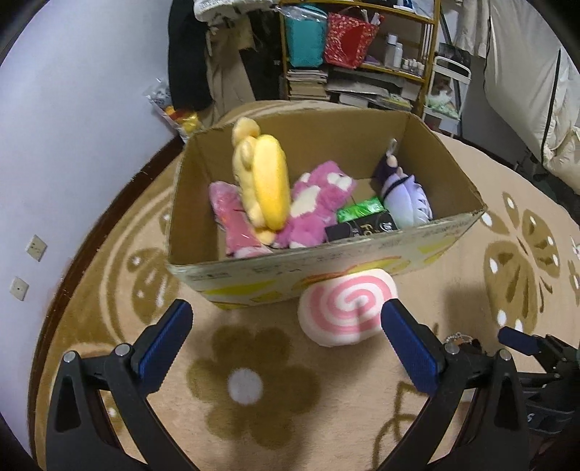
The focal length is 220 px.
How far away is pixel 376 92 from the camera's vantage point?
0.858 m

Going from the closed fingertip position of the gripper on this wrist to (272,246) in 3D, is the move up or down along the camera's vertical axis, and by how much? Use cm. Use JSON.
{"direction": "up", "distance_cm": 2.5}

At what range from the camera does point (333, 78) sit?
885mm

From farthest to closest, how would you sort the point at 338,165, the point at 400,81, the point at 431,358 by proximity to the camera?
the point at 400,81 → the point at 338,165 → the point at 431,358

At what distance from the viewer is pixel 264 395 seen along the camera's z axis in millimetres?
162

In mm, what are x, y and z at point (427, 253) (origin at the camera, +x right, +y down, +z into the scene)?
(131, 16, 178)

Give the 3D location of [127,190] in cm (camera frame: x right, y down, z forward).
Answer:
(-79.6, -22.9, 89.7)

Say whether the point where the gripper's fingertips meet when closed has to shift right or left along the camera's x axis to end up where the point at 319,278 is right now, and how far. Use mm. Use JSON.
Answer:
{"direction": "right", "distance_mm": 25}

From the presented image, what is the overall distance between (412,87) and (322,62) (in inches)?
18.09

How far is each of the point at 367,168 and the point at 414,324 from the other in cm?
23.3

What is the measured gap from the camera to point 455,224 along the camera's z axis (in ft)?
0.432

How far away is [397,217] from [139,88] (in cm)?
116.9

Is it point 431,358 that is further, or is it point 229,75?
point 229,75

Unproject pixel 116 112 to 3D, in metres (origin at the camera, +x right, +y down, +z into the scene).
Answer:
(-0.764, -0.558, 0.664)

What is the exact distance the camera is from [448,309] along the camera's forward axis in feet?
0.627

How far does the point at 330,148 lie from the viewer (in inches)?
9.21

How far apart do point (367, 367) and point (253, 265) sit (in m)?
0.149

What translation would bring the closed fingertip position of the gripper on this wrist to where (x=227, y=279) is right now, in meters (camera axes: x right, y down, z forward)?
(-0.036, -0.008, 0.003)

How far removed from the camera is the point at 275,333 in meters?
0.195

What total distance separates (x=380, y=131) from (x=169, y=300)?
29.9 cm

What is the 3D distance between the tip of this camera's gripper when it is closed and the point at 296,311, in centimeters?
8.5

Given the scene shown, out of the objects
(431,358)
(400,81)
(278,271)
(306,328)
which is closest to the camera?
(431,358)

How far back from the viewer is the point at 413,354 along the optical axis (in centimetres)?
6.8

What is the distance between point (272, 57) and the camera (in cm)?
87.9

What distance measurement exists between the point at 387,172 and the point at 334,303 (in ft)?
0.515

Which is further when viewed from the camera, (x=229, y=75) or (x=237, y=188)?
(x=229, y=75)

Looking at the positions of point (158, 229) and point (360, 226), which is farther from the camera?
point (158, 229)
